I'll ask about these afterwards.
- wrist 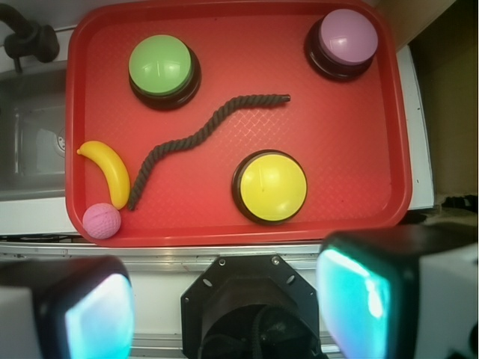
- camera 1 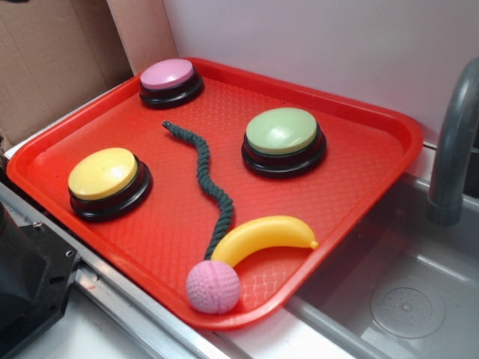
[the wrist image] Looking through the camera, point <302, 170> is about 26.6 cm away.
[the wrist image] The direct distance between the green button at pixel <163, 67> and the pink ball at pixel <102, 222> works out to 18.2 cm.
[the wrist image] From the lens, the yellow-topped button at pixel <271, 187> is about 25.8 cm away.
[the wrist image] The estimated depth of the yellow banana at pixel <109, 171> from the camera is 27.3 cm.
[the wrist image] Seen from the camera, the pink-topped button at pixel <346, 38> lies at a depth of 27.0 cm.
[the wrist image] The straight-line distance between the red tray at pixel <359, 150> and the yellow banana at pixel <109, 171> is 29.9 cm.
